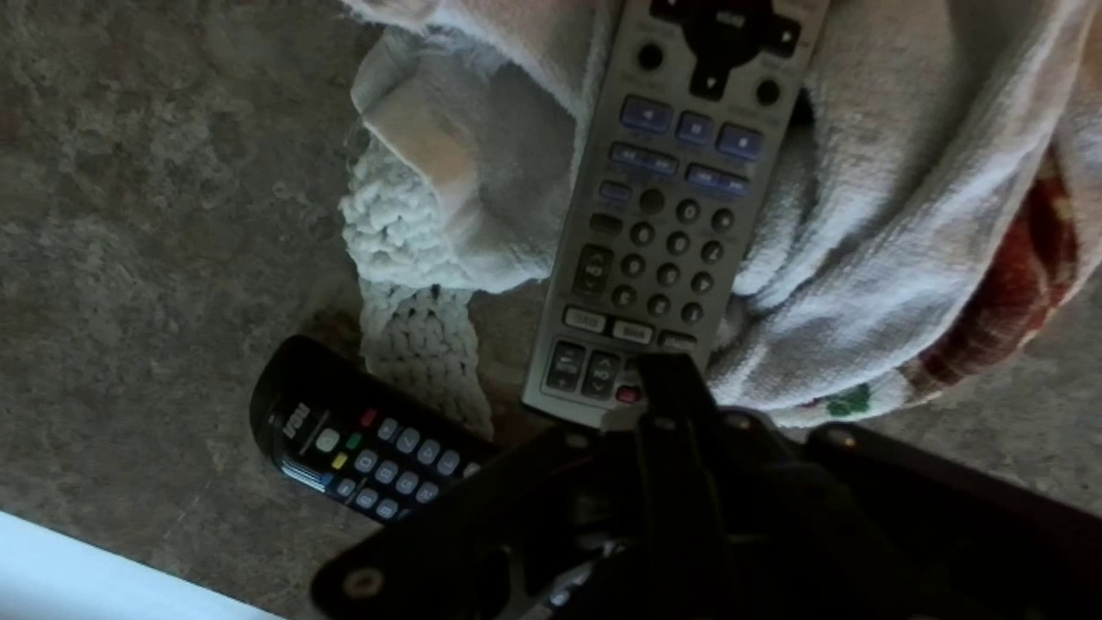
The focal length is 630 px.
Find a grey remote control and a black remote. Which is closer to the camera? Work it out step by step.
Grey remote control: at (659, 250), depth ≈ 16.8 cm
Black remote: at (371, 448), depth ≈ 22.2 cm
Comparison: 16.8 < 22.2
Answer: grey remote control
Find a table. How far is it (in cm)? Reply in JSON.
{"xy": [171, 216], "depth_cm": 22.6}
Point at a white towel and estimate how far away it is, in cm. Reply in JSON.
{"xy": [896, 171], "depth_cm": 16.6}
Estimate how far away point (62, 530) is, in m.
0.274
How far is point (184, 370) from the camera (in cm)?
24.8
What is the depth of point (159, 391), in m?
0.251
